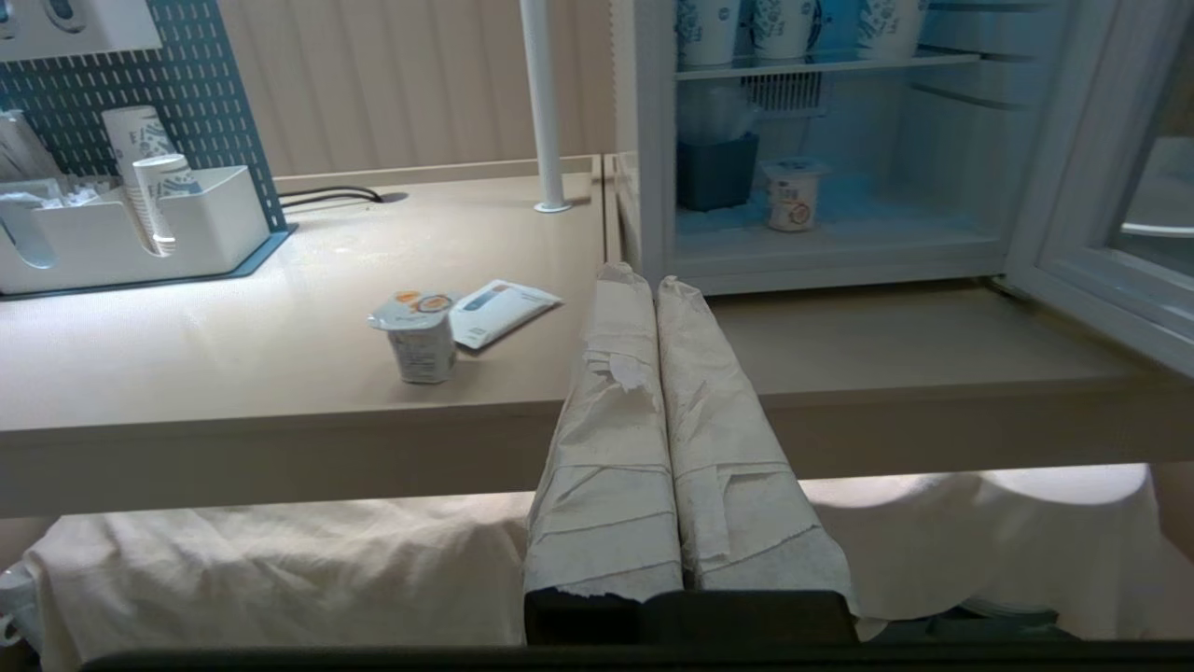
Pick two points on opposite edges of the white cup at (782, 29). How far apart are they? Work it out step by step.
True size: about 6.0 cm
Edge pixels: (751, 29), (811, 29)
Apparent size = 811 - 751 = 60 px
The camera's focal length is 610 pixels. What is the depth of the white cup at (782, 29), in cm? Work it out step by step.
Distance from the camera = focal length * true size / apparent size = 610 * 6.0 / 60 = 61.0 cm
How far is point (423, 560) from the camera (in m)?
0.744
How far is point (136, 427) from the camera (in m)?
0.489
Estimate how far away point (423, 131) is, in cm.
105.1
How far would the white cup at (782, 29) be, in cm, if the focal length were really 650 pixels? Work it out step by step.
Distance from the camera = focal length * true size / apparent size = 650 * 6.0 / 60 = 65.0 cm
